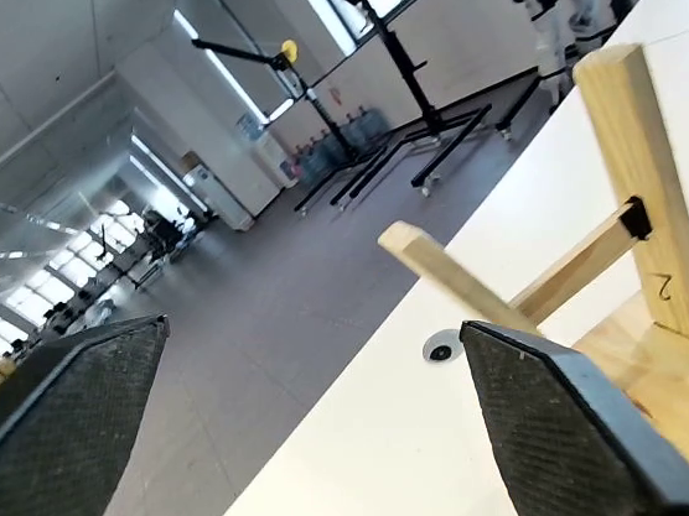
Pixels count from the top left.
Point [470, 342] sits 9.8cm from the camera.
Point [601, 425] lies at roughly 5.6cm from the camera.
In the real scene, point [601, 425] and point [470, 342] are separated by 4.3cm, point to point.
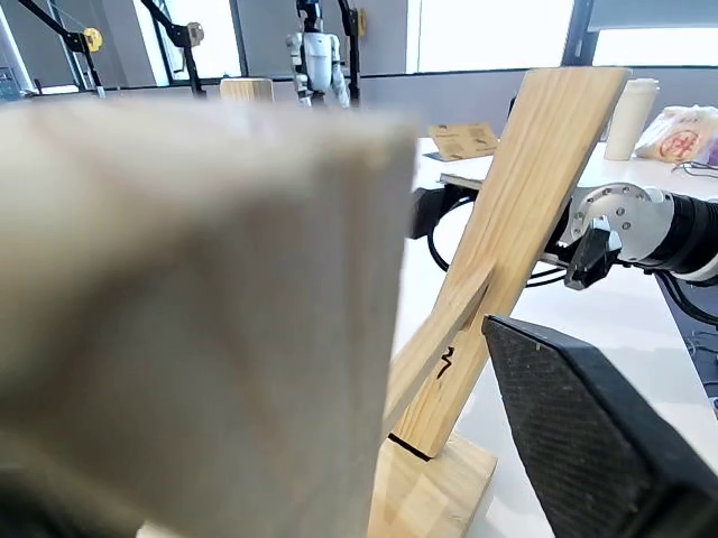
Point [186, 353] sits 8.0cm from the camera.
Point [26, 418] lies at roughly 7.8cm from the camera.
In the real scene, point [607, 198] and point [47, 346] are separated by 32.1cm, point to point.
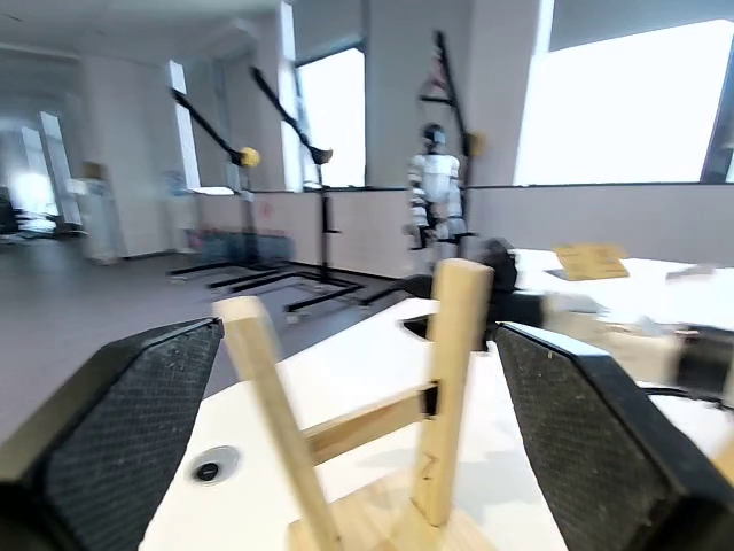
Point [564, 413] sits 7.0cm from the camera.
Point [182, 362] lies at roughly 8.2cm from the camera.
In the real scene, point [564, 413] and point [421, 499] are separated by 24.0cm, point to point.
